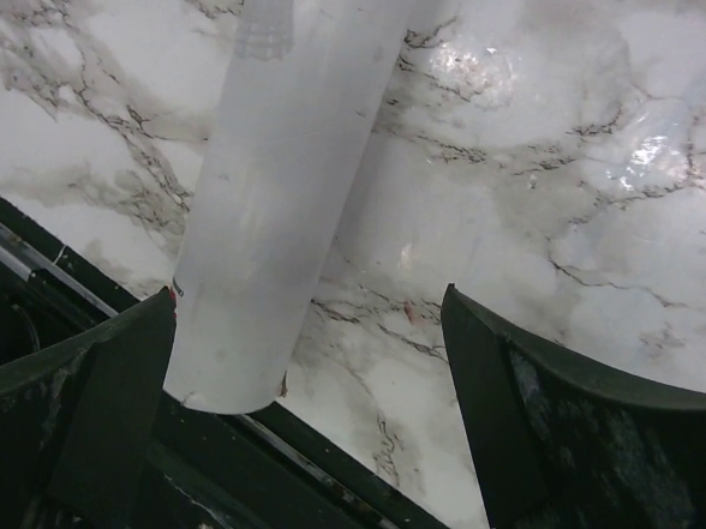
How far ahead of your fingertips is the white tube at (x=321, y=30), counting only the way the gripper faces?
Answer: ~8.0 cm.
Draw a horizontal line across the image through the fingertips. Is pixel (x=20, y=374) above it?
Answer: No.
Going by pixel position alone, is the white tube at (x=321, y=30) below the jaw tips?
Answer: No.
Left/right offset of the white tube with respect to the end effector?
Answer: Right 0.5 cm.
